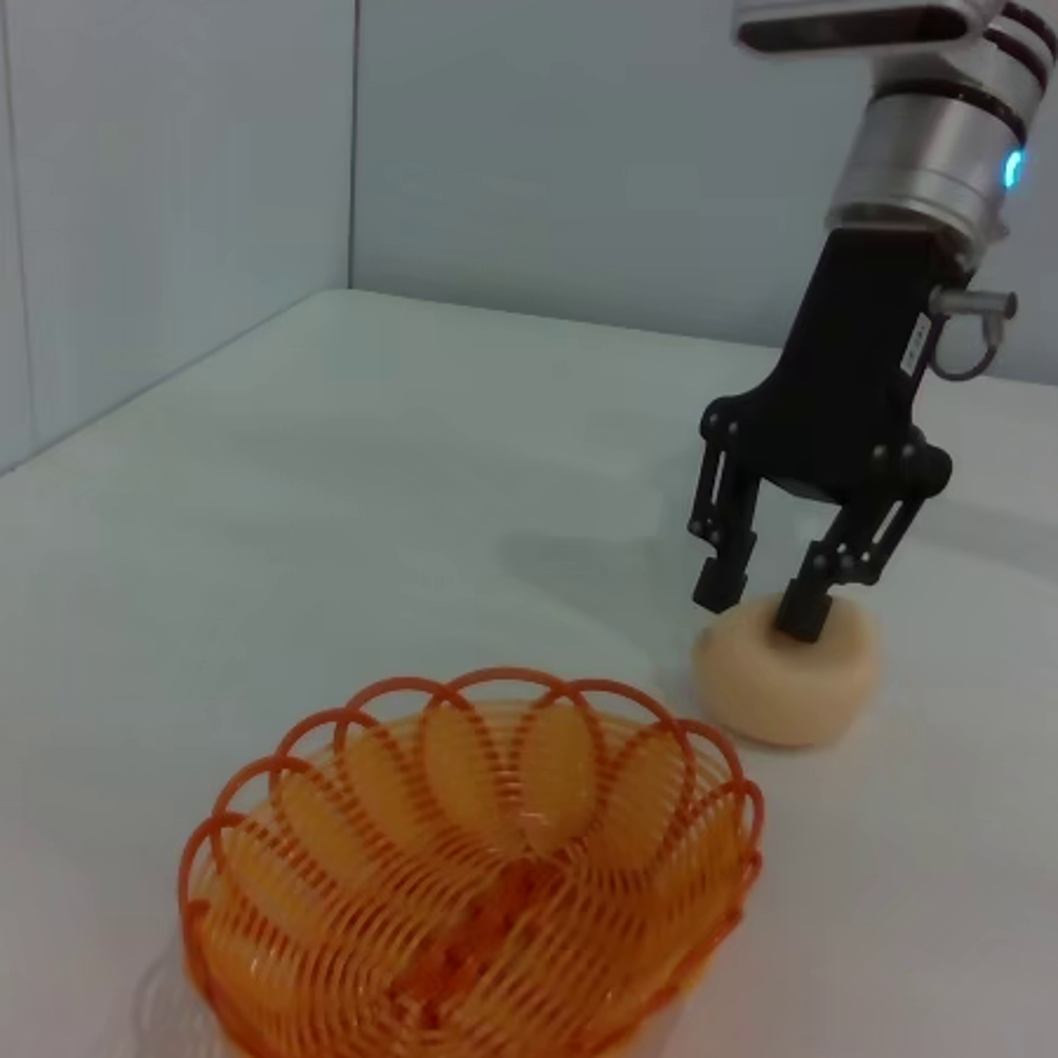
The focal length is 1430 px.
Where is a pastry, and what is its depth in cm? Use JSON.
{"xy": [788, 675], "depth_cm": 48.9}
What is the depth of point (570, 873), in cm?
41.8
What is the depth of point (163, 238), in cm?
75.7
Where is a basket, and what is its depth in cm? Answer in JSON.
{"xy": [476, 899], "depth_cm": 40.5}
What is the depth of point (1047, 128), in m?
0.83
